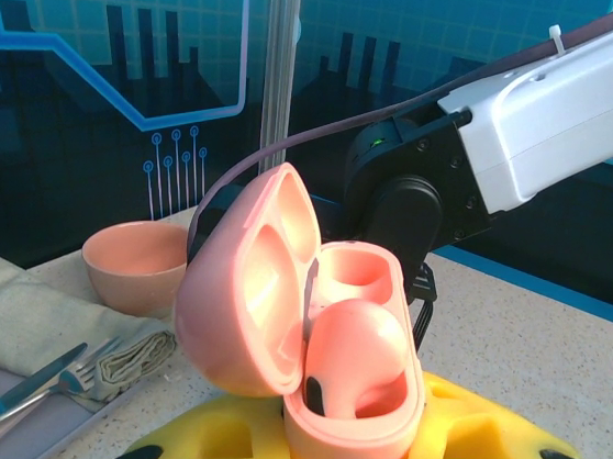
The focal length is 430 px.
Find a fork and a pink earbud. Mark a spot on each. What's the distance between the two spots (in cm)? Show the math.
Fork: at (75, 379), depth ~ 35.6 cm
Pink earbud: at (358, 344), depth ~ 6.9 cm
Gap across the image ~ 24.8 cm
Depth gap = 35.6 - 6.9 = 28.7 cm
Straight-line distance = sqrt(gap across the image**2 + depth gap**2) = sqrt(24.8**2 + 28.7**2) = 37.9 cm
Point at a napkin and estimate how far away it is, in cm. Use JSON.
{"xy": [38, 322], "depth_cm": 40.8}
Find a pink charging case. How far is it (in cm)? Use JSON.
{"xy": [241, 313], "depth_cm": 6.1}
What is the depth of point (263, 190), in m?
0.079
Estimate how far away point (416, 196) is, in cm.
18.6
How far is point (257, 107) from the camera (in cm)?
79.8
